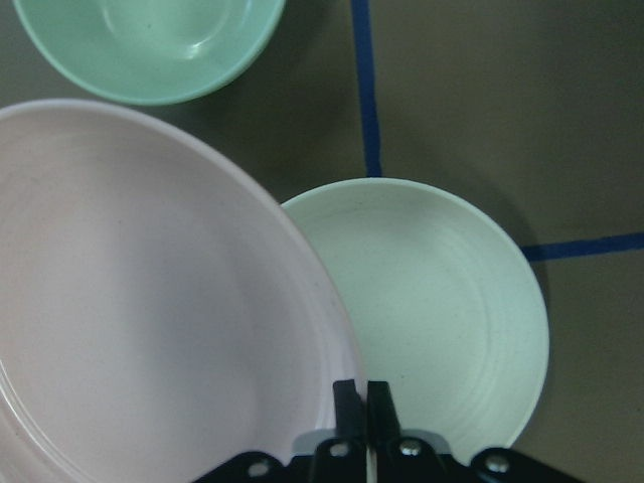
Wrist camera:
- How far back from the lens is the spot at pixel (609,198)?
1: 16 cm
2: 47 cm
3: 80 cm
4: 27 cm
- 4
- Let me know the depth of the spot at pixel (47,298).
1: 13 cm
2: 28 cm
3: 19 cm
- 3
- distance camera the spot at pixel (128,88)
1: 24 cm
2: 12 cm
- 1
- Figure out whether the spot at pixel (527,356) or the spot at pixel (59,331) is nearer the camera.
1: the spot at pixel (59,331)
2: the spot at pixel (527,356)
- 1
- Could you estimate how far the spot at pixel (99,359) is from the camera?
1: 12 cm
2: 8 cm
3: 5 cm
4: 19 cm
- 4
- How far from the camera would you say the spot at pixel (555,169) is?
1: 58 cm
2: 27 cm
3: 13 cm
- 2
- I want to know how far the spot at pixel (609,198) is from the spot at pixel (128,88).
1: 27 cm
2: 43 cm
- 1
- I'm wondering how far the spot at pixel (59,331) is from the spot at pixel (99,359).
- 2 cm
